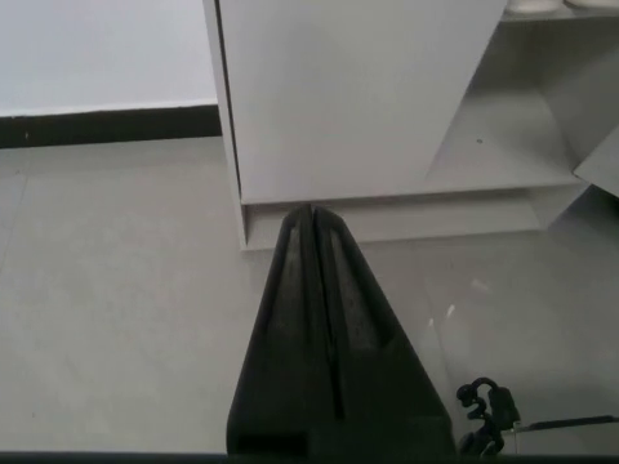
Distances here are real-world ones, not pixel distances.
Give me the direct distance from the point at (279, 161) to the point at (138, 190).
28.9 cm.

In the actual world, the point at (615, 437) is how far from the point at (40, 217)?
77.3 cm.

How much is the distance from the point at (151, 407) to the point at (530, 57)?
65.5 cm.

